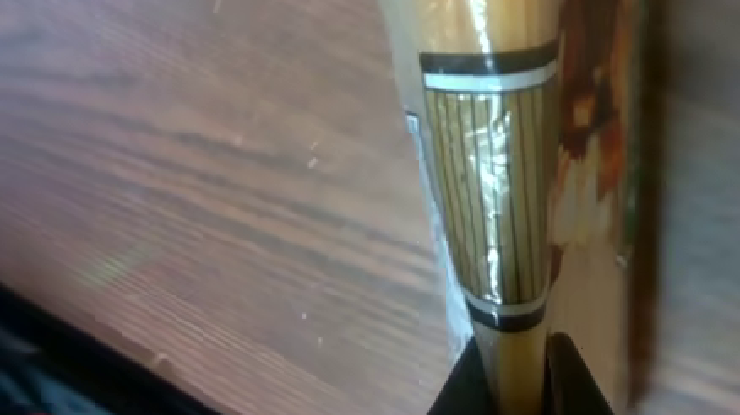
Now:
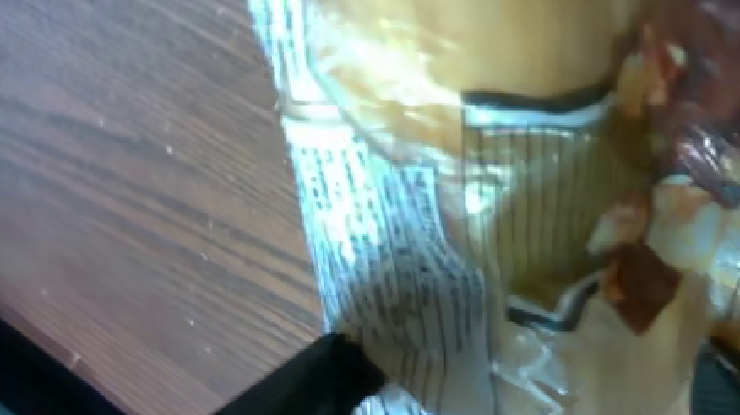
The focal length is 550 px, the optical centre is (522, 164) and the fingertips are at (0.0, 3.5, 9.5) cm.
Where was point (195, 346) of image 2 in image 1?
[305, 338]
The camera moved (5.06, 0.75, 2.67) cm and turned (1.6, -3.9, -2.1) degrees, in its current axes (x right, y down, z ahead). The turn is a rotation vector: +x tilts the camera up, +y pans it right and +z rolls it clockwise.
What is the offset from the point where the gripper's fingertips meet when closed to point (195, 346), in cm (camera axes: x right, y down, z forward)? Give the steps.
Match in image 1: (305, 338)
Lens distortion: small
Corrected for the turn = (305, 338) rotated by (-1.6, 3.9, 2.1) degrees = (339, 343)
Parallax in x = 339 - 195 = 144 px
Pixels from centre = 339 - 522 = -183 px
Depth = (focal length * move right - pixels from centre * move ahead) / parallax = (550 * 5.06 - (-183) * 2.67) / 144 = (2783 - (-488.61)) / 144 = 3271.61 / 144 = 22.7 cm
Right of the camera ≈ -13.7 cm
Down from the camera ≈ 7.6 cm
Offset = (right, down, depth) - fingertips = (-13.7, 7.6, 22.7) - (0.0, 3.5, 9.5) = (-13.7, 4.1, 13.2) cm
Would the fingertips close on that exact spot? no
